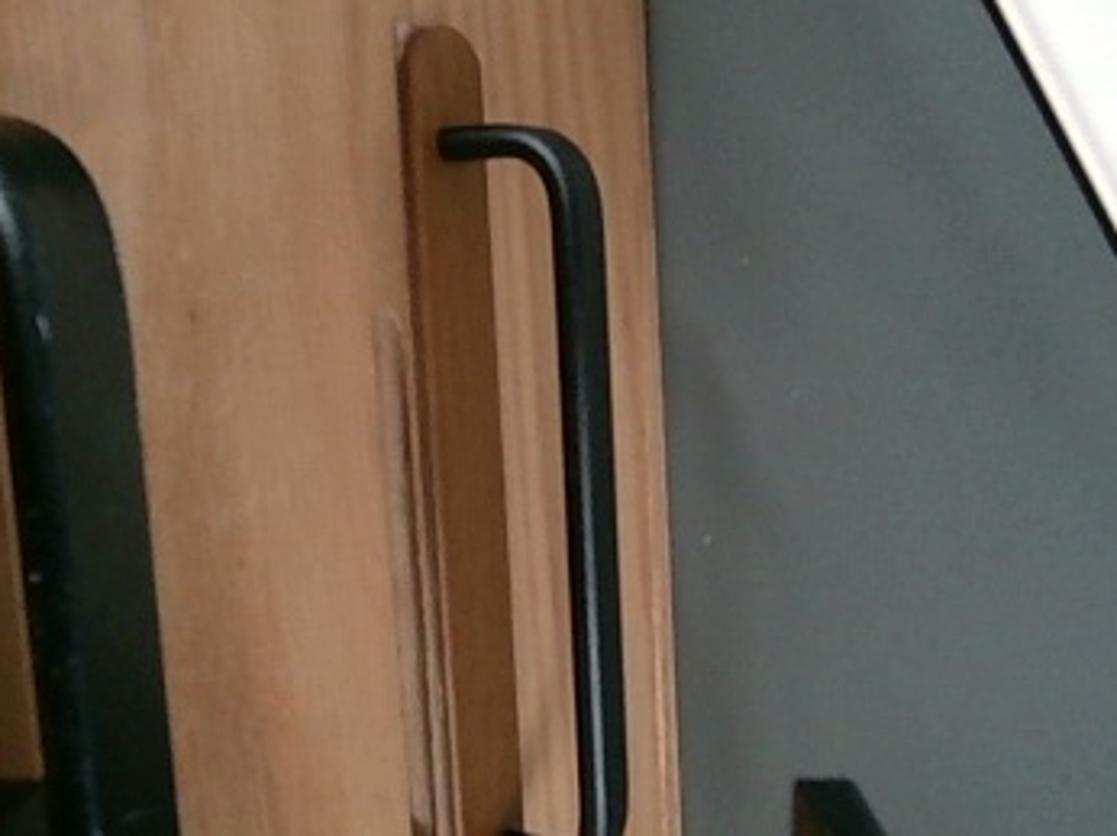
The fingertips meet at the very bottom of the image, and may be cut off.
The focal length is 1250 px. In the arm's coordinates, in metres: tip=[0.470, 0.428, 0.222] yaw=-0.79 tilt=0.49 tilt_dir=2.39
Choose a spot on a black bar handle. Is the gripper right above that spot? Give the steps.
Black bar handle: pixel (27, 198)
Where the gripper would land: (844, 441)
Gap right in the image ~ -0.019 m
Gap up in the image ~ 0.076 m
Image right, in the arm's axes = (cos(yaw), sin(yaw)) = (cos(-0.79), sin(-0.79)) = (0.704, -0.710)
Image up, in the arm's axes = (-sin(yaw), cos(yaw)) = (0.710, 0.704)
Move = gap right * image right + gap up * image up = -0.019 * (0.704, -0.710) + 0.076 * (0.710, 0.704) = (0.041, 0.067) m
Goal = tip + move = (0.470, 0.428) + (0.041, 0.067) = (0.511, 0.495) m
Length of the move = sqrt(0.041**2 + 0.067**2) = 0.079 m
Lined up (within 0.02 m)? 0.079 >= 0.02, so no
